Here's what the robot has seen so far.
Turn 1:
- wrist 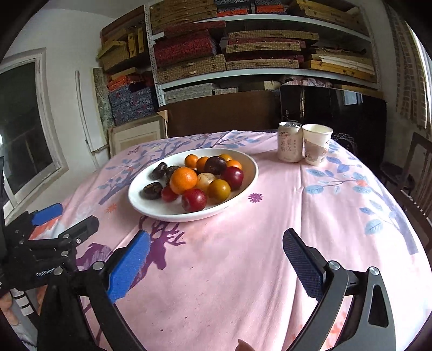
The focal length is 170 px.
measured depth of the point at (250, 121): 112 centimetres
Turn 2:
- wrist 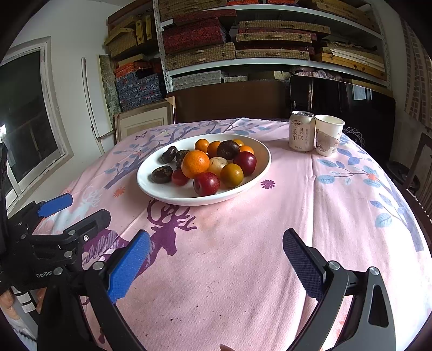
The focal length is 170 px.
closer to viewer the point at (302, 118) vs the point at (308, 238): the point at (308, 238)
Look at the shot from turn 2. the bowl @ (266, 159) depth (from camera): 29 centimetres
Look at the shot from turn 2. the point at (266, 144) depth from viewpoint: 40 centimetres
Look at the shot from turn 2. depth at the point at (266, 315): 11 centimetres
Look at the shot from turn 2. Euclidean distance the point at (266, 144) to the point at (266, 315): 37 centimetres
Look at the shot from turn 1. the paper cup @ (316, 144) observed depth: 31 centimetres
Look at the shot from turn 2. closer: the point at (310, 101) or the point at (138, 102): the point at (310, 101)
